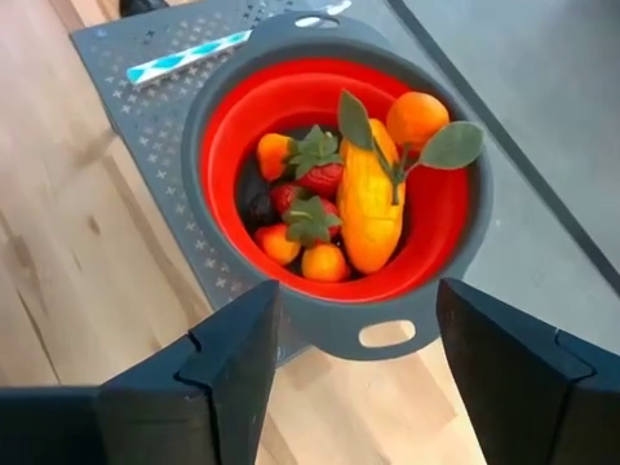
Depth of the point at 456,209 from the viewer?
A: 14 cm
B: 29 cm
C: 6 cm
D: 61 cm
B
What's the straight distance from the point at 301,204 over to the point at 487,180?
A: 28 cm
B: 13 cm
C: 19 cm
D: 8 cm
B
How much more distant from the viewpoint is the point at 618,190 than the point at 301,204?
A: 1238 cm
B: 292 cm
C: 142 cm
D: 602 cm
C
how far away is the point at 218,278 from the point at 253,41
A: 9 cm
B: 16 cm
B
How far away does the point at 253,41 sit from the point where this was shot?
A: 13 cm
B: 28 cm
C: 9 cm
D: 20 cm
B
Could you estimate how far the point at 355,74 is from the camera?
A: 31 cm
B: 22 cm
A
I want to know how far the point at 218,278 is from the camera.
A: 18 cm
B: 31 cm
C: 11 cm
B
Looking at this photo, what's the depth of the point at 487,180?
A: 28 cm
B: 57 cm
A
